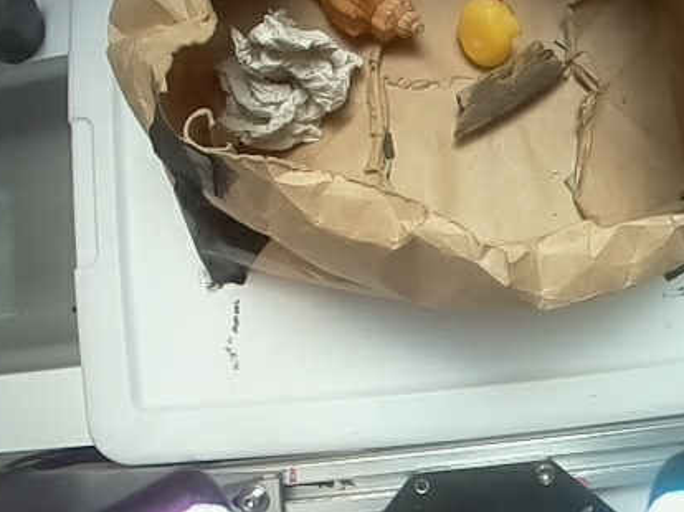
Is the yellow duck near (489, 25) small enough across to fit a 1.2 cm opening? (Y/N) N
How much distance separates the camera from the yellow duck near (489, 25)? about 26.2 cm
